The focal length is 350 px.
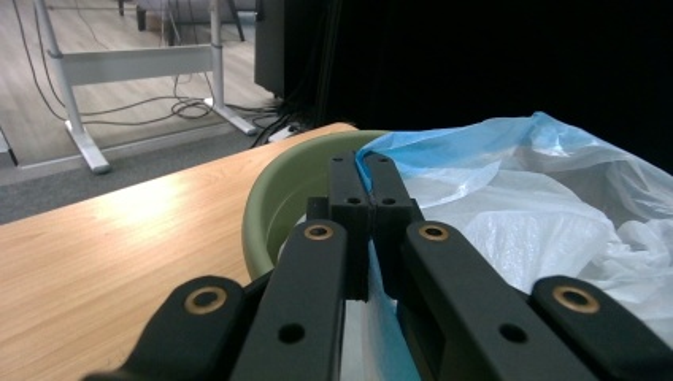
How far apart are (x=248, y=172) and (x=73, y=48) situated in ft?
9.277

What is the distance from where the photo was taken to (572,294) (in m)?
0.060

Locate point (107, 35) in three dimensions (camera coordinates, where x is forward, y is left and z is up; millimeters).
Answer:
(2870, 1927, 1302)

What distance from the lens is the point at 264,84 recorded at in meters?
2.153

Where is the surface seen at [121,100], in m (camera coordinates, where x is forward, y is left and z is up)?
(2.023, 1.272, 0.531)

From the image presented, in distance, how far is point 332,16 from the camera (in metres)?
1.504

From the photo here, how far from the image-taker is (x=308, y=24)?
1.781m

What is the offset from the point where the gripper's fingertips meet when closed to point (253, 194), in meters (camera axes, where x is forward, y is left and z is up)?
(0.084, 0.051, -0.007)

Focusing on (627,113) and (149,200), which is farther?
(627,113)

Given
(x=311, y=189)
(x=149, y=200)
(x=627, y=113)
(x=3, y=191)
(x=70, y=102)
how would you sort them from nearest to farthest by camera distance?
(x=311, y=189) → (x=149, y=200) → (x=627, y=113) → (x=3, y=191) → (x=70, y=102)

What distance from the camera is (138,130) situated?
1787 mm

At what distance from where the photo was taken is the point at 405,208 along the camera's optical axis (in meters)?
0.086

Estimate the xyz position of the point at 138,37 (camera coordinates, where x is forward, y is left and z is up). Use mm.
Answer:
(2939, 1699, 1318)

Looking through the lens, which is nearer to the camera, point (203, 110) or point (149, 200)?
point (149, 200)

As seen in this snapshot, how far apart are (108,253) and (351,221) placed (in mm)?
397

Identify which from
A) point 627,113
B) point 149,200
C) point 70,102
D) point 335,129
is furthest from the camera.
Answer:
point 70,102

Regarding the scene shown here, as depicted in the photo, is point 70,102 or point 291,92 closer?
point 70,102

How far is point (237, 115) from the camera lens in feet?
6.700

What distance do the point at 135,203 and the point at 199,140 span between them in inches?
57.32

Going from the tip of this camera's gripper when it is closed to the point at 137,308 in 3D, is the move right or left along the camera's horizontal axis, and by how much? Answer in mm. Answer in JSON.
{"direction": "left", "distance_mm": 199}

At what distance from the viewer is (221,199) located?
48.8cm

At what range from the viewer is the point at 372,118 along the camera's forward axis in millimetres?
1675

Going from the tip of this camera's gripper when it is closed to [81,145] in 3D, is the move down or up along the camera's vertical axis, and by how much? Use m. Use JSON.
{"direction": "up", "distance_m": 0.199}

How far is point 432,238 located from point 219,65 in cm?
210.1

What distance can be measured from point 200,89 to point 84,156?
3.168 ft

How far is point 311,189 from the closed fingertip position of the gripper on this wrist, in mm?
155

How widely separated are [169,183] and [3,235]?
183 mm
